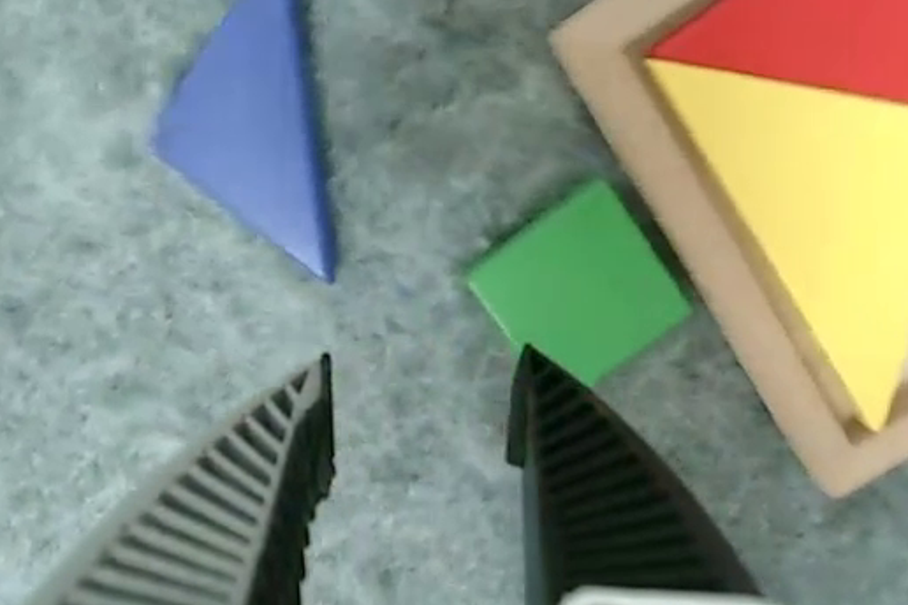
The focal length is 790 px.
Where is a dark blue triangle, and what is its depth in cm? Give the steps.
Pixel: (252, 116)
Endpoints: (155, 131), (316, 112)
Size in pixels = sqrt((316 - 155)^2 + (131 - 112)^2) = 162 px
Actual size: about 3.2 cm
Distance from the camera = focal length * actual size / size in pixels = 790 * 3.2 / 162 = 15.6 cm
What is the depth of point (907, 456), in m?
0.176
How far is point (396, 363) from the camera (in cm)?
18.0
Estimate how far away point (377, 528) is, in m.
0.189
